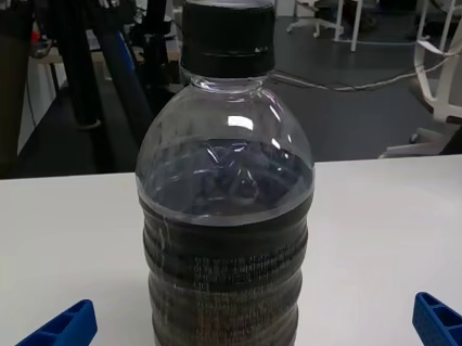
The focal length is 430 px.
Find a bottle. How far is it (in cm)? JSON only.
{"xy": [225, 190], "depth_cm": 13.6}
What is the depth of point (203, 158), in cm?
13.6
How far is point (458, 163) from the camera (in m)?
0.46
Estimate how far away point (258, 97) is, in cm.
14.1
